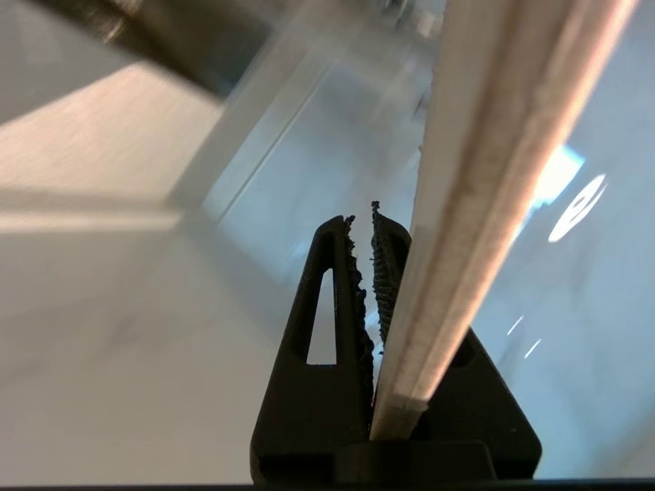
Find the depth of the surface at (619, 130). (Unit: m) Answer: 0.586 metres
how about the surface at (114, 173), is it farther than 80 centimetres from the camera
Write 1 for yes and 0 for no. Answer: 0
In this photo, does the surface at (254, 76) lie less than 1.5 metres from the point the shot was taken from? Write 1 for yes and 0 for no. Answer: 1
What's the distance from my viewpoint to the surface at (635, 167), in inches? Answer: 23.2 inches
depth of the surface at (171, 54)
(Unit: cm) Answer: 63.0 centimetres
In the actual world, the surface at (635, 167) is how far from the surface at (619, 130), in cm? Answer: 5.4 centimetres
